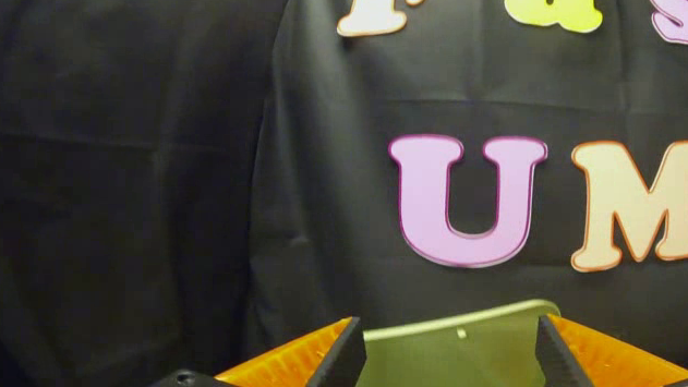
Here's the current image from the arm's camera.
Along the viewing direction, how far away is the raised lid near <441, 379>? In this image, the depth of the raised lid near <441, 379> is roughly 19.4 cm.
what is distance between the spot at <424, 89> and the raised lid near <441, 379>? Going straight from the spot at <424, 89> to the raised lid near <441, 379> covers 58.0 cm.
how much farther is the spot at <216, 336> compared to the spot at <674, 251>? The range offset of the spot at <216, 336> beyond the spot at <674, 251> is 21.4 cm.
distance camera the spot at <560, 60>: The scene depth at the spot at <560, 60> is 51.5 cm.
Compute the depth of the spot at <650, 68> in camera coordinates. The spot at <650, 68> is at a depth of 43.3 cm.
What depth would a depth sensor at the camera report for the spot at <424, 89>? The spot at <424, 89> appears at a camera distance of 62.8 cm.
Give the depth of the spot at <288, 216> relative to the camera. Relative to the camera, the spot at <288, 216> sits at a depth of 76.0 cm.
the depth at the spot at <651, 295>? The distance from the camera to the spot at <651, 295> comes out to 46.1 cm.
